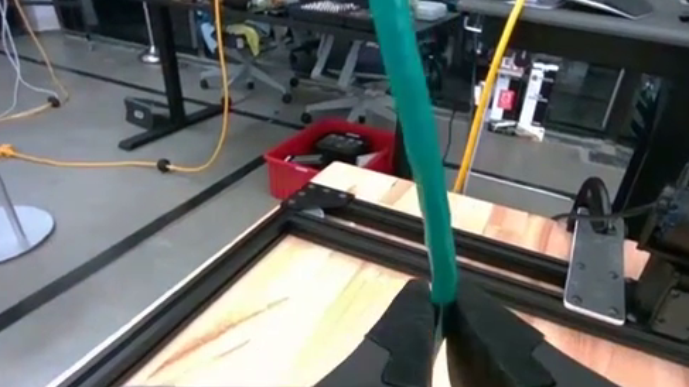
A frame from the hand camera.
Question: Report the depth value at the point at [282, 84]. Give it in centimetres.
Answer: approx. 338.0 centimetres

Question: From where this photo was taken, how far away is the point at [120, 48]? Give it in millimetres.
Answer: approx. 4186 millimetres

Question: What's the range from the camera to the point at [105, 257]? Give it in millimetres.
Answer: approx. 1729 millimetres

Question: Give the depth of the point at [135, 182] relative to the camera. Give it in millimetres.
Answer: approx. 2206 millimetres

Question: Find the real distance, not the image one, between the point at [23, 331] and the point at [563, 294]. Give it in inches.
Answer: approx. 61.7 inches

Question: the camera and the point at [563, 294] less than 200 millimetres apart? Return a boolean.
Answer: false

